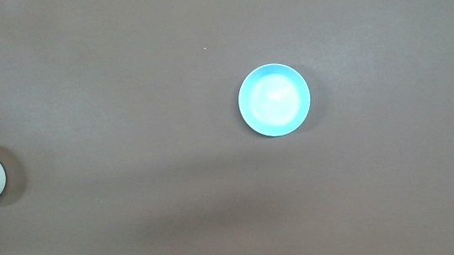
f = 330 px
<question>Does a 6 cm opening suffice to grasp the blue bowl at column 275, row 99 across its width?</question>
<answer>No</answer>
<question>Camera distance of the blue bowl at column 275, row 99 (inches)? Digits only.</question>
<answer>22.8</answer>
